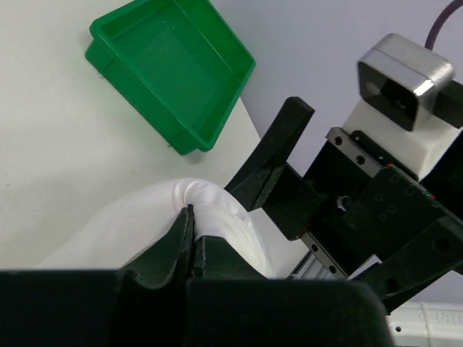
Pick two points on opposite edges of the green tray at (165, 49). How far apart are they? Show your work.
Real size ≈ 24.2 cm
Edge pixels: (126, 5), (229, 113)
Size in pixels = √((229 - 126)² + (113 - 5)²) = 149 px
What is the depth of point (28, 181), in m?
0.347
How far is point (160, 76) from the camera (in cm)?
58.0
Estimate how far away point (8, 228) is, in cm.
31.6
